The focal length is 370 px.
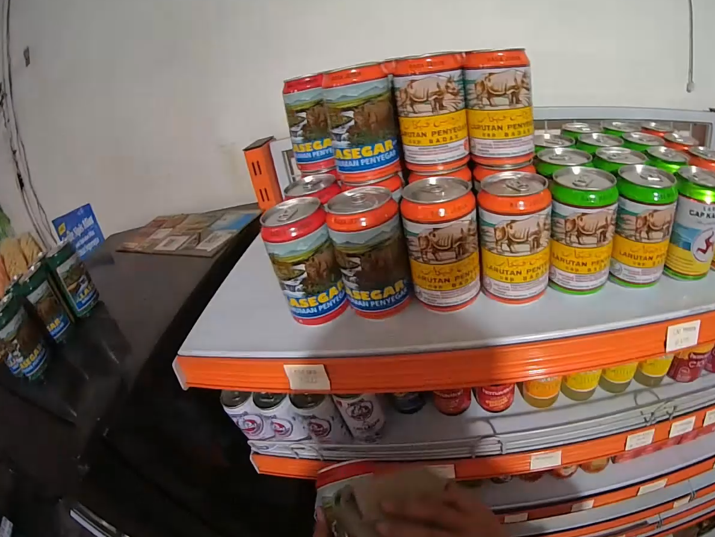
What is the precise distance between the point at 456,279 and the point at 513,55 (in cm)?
20.9

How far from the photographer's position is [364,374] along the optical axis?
329 mm

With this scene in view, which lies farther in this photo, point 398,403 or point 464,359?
point 398,403

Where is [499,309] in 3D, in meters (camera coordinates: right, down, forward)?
(0.129, 0.038, 0.322)

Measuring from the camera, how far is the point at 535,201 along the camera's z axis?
0.891ft

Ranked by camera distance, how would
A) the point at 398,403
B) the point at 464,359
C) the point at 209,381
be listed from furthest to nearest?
the point at 398,403 → the point at 209,381 → the point at 464,359

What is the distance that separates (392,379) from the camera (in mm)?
326

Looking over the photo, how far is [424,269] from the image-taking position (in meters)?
0.32

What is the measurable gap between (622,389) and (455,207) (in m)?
0.36

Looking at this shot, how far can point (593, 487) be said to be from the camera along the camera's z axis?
1.610ft

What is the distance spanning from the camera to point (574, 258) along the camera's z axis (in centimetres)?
28.5

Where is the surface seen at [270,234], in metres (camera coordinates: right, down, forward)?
(-0.078, -0.029, 0.325)

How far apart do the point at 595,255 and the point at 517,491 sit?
1.679 feet

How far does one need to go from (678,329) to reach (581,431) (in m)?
0.20

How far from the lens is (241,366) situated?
1.186 ft

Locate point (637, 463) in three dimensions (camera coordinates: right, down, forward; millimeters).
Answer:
(494, 384, 474)

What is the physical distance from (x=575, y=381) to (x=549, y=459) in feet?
0.35

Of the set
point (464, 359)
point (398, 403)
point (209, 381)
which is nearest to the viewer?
point (464, 359)

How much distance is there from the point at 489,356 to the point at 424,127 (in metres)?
0.21

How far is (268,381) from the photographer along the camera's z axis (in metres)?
0.35

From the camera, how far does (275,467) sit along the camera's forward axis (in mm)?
480

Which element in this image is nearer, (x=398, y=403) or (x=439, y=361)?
(x=439, y=361)

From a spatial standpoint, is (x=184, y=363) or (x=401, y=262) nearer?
(x=401, y=262)
